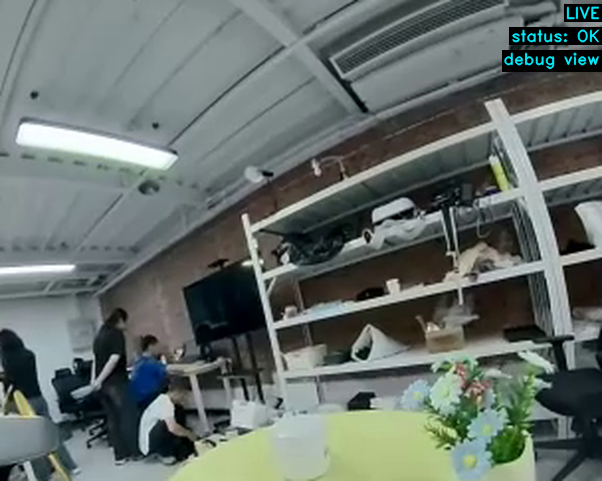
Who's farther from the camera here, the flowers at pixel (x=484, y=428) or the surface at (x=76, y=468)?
surface at (x=76, y=468)
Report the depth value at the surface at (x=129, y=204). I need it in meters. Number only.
3.70
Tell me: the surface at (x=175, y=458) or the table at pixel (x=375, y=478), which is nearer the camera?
table at pixel (x=375, y=478)
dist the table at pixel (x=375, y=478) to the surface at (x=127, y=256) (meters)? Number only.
5.46
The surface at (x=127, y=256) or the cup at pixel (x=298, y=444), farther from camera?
surface at (x=127, y=256)
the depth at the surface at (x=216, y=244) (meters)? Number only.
3.95
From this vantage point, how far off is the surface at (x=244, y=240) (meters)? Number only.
3.72
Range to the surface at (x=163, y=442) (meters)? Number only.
2.12
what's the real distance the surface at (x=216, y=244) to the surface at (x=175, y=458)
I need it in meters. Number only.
2.69
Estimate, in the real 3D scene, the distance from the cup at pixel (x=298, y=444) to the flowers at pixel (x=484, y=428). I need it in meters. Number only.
0.29
